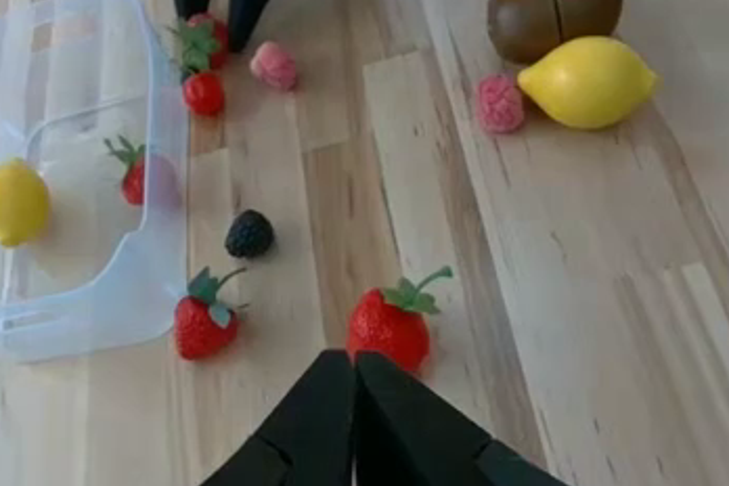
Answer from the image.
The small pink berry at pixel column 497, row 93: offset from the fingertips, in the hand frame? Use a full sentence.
My fingers reach the small pink berry at pixel column 497, row 93 once I move 8.8 centimeters right, 2.2 centimeters up and 25.5 centimeters forward.

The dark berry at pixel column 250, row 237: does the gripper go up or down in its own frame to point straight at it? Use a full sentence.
In the tool frame, pointing straight at the dark berry at pixel column 250, row 237 requires the gripper to move down.

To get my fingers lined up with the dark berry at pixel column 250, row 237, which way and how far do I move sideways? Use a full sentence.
The left/right gap between the gripper fingers and the dark berry at pixel column 250, row 237 measures 3.7 centimeters left.

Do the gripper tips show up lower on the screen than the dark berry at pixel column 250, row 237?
Yes.

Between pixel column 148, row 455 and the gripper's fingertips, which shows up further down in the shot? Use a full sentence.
In the shot, pixel column 148, row 455 appears further down.

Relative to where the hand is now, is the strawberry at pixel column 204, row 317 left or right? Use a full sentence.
To center on the strawberry at pixel column 204, row 317, the arm must translate left.

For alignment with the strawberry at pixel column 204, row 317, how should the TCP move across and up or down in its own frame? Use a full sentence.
Aligning the claw with the strawberry at pixel column 204, row 317 in the end effector's frame takes 5.9 centimeters left and 8.2 centimeters down.

